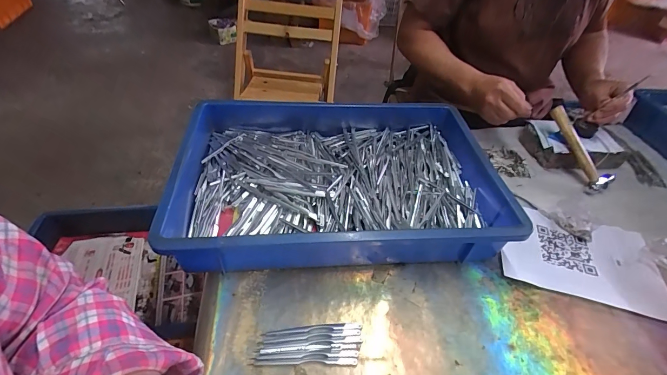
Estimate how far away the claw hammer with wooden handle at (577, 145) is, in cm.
58.3
